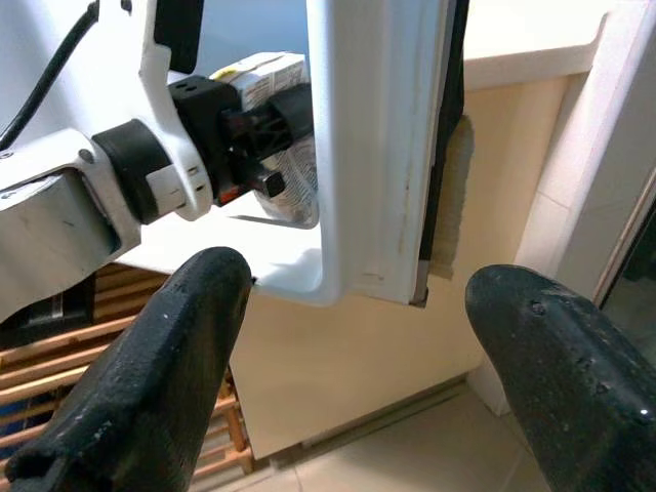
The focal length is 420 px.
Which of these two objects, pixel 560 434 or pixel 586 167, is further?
pixel 586 167

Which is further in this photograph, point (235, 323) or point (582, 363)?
point (235, 323)

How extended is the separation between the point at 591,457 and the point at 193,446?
0.064 meters

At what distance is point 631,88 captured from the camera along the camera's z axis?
52.6cm

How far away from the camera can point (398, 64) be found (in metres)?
0.209

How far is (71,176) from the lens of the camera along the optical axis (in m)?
0.155

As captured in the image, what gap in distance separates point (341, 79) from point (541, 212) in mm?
603

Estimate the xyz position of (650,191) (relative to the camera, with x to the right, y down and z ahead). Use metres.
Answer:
(0.520, -0.080, 0.659)

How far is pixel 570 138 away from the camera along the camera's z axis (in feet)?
1.970

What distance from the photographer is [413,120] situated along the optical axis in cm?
22.8

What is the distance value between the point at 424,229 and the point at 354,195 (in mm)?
64

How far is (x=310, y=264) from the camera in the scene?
26.9 centimetres

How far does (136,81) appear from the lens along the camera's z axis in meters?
0.168

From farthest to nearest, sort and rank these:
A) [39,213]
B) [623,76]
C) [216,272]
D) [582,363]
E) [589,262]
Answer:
[589,262]
[623,76]
[39,213]
[216,272]
[582,363]

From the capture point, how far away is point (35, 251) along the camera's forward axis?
149mm

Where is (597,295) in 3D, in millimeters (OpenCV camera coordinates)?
(517, 104, 784)

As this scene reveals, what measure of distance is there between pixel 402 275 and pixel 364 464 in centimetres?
67.3

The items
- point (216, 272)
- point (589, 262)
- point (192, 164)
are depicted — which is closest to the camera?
point (216, 272)

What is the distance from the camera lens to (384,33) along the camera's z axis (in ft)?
0.651

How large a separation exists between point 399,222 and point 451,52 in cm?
10.4

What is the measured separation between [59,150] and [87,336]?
513mm

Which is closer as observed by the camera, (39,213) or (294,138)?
(39,213)

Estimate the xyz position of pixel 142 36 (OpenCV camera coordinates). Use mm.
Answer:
(-71, -80, 160)
